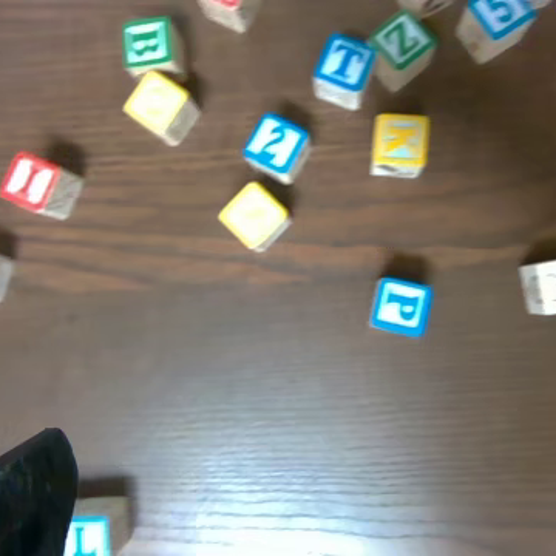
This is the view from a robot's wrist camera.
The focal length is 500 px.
Prompt: What is the separation between the fingertips and the yellow-topped cube @ <159, 107>? Tell me briefly.
Response: roughly 10.7 inches

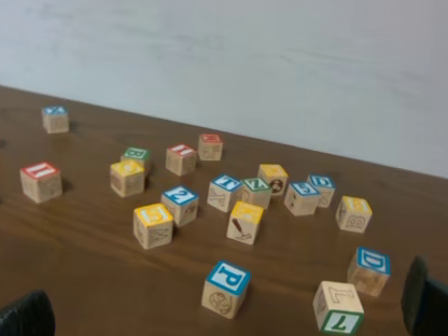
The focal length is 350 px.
Prompt: What is the separation between the fingertips and the yellow-topped cube @ <246, 214>? Tell me briefly.
Response: roughly 10.8 inches

